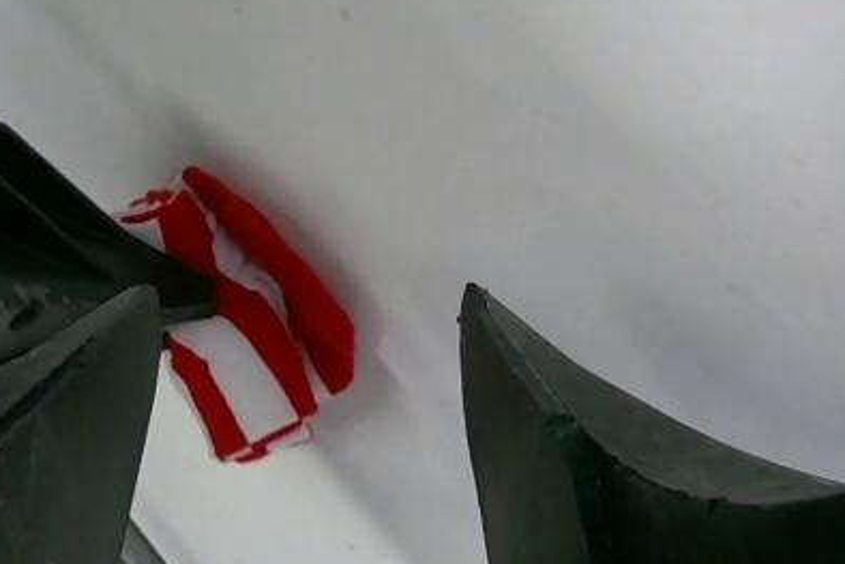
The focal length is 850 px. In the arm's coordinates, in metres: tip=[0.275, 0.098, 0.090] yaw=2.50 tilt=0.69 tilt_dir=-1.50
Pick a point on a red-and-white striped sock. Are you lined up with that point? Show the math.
Red-and-white striped sock: pixel (260, 365)
Spot straight below the gripper: (473, 176)
Offset right in the picture ≈ -0.049 m
Offset up in the picture ≈ -0.057 m
Picture right, in the arm's axes = (cos(yaw), sin(yaw)) = (cos(2.50), sin(2.50)) = (-0.801, 0.598)
Picture up, in the arm's axes = (-sin(yaw), cos(yaw)) = (-0.598, -0.801)
Move = offset right · picture right + offset up · picture up = -0.049 · (-0.801, 0.598) + (-0.057) · (-0.598, -0.801) = (0.073, 0.016) m
Target = tip + move = (0.275, 0.098) + (0.073, 0.016) = (0.348, 0.114) m
Length of the move = √(0.073² + 0.016²) = 0.075 m
Lined up (within 0.02 m)? 0.075 ≥ 0.02, so no
